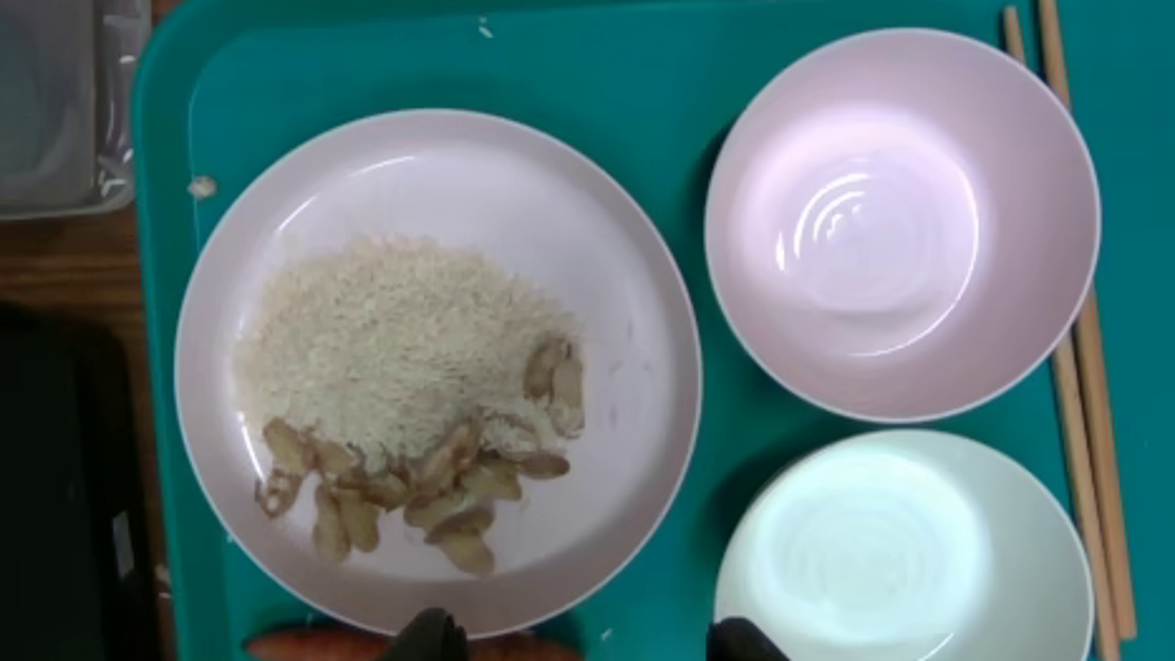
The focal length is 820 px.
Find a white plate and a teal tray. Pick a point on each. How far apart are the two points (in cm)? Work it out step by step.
White plate: at (460, 180), depth ≈ 29.5 cm
Teal tray: at (644, 34), depth ≈ 29.4 cm
Difference in the image plane ≈ 8.4 cm
Depth difference = 29.5 - 29.4 = 0.1 cm
Distance = √(difference in the image plane² + depth difference²) = √(8.4² + 0.1²) = 8.4 cm
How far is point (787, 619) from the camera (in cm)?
30.7
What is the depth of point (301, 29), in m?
0.298
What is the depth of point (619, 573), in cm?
29.1
